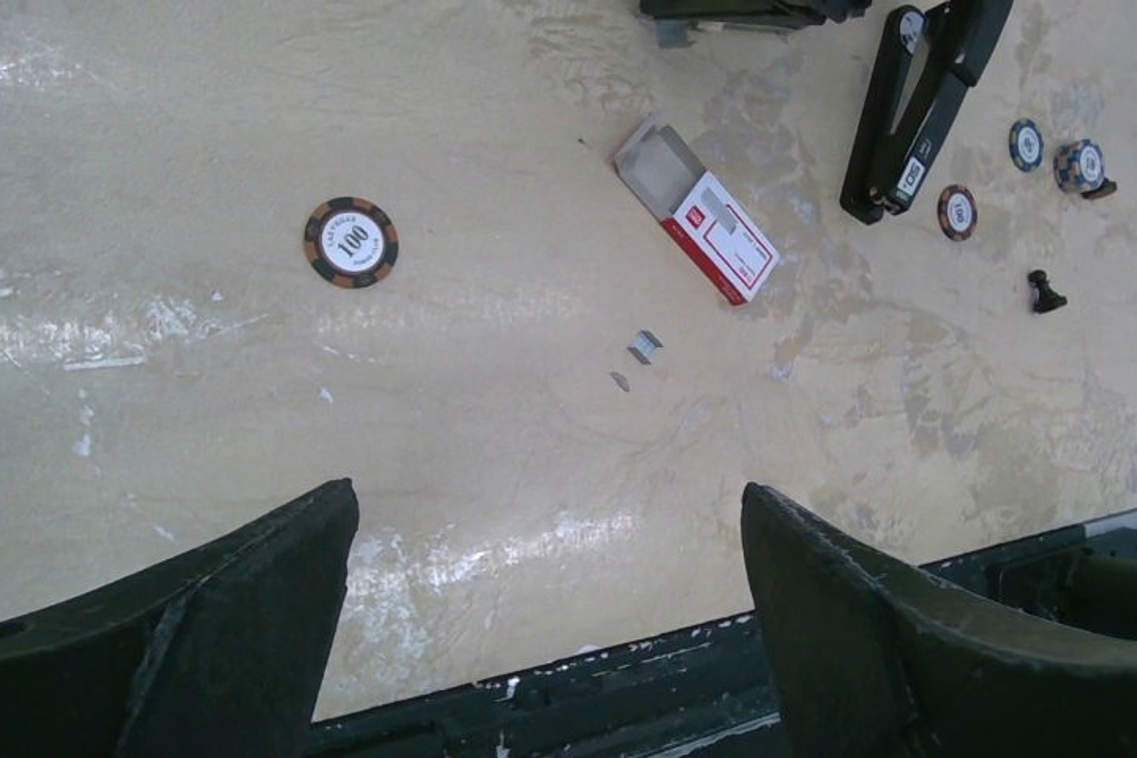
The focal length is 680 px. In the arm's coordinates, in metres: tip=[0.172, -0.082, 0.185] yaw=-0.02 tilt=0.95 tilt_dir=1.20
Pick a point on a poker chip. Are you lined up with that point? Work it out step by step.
Poker chip: pixel (349, 228)
Where the gripper would land if it went straight down: (394, 445)
Offset right in the picture ≈ -0.022 m
Offset up in the picture ≈ 0.097 m
Picture right, in the arm's axes = (cos(yaw), sin(yaw)) = (cos(-0.02), sin(-0.02)) = (1.000, -0.020)
Picture up, in the arm's axes = (-sin(yaw), cos(yaw)) = (0.020, 1.000)
Move = offset right × picture right + offset up × picture up = -0.022 × (1.000, -0.020) + 0.097 × (0.020, 1.000) = (-0.020, 0.097) m
Target = tip + move = (0.172, -0.082) + (-0.020, 0.097) = (0.152, 0.015) m
Length of the move = √((-0.020)² + 0.097²) = 0.099 m
Lined up (within 0.02 m)? 0.099 ≥ 0.02, so no
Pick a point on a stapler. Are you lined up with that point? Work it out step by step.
Stapler: pixel (940, 43)
Where the gripper would land if it went straight down: (394, 445)
Offset right in the picture ≈ 0.309 m
Offset up in the picture ≈ 0.239 m
Picture right, in the arm's axes = (cos(yaw), sin(yaw)) = (cos(-0.02), sin(-0.02)) = (1.000, -0.020)
Picture up, in the arm's axes = (-sin(yaw), cos(yaw)) = (0.020, 1.000)
Move = offset right × picture right + offset up × picture up = 0.309 × (1.000, -0.020) + 0.239 × (0.020, 1.000) = (0.314, 0.233) m
Target = tip + move = (0.172, -0.082) + (0.314, 0.233) = (0.486, 0.151) m
Length of the move = √(0.314² + 0.233²) = 0.391 m
Lined up (within 0.02 m)? 0.391 ≥ 0.02, so no
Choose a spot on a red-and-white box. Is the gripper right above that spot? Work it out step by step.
Red-and-white box: pixel (679, 190)
Where the gripper would land if it went straight down: (394, 445)
Offset right in the picture ≈ 0.147 m
Offset up in the picture ≈ 0.136 m
Picture right, in the arm's axes = (cos(yaw), sin(yaw)) = (cos(-0.02), sin(-0.02)) = (1.000, -0.020)
Picture up, in the arm's axes = (-sin(yaw), cos(yaw)) = (0.020, 1.000)
Move = offset right × picture right + offset up × picture up = 0.147 × (1.000, -0.020) + 0.136 × (0.020, 1.000) = (0.150, 0.133) m
Target = tip + move = (0.172, -0.082) + (0.150, 0.133) = (0.322, 0.051) m
Length of the move = √(0.150² + 0.133²) = 0.200 m
Lined up (within 0.02 m)? 0.200 ≥ 0.02, so no
